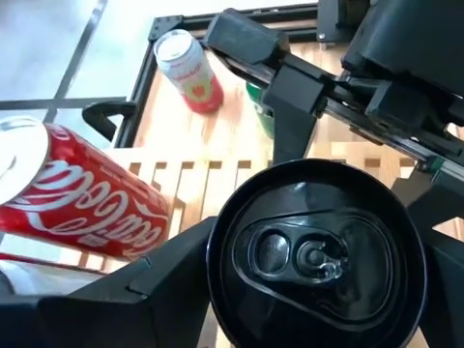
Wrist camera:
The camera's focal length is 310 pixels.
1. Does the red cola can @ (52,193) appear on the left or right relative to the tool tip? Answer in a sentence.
Compared with the jaws, the red cola can @ (52,193) is off to the left.
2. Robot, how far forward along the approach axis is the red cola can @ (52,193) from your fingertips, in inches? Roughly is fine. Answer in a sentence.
The red cola can @ (52,193) lies ahead of the gripper tips, along the gripper axis, by 2in.
